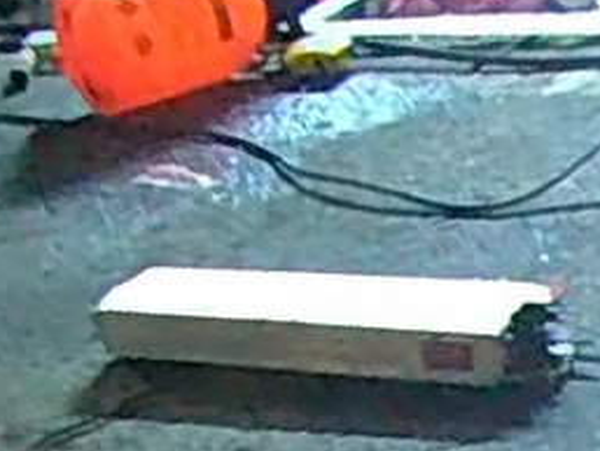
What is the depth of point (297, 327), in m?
0.970
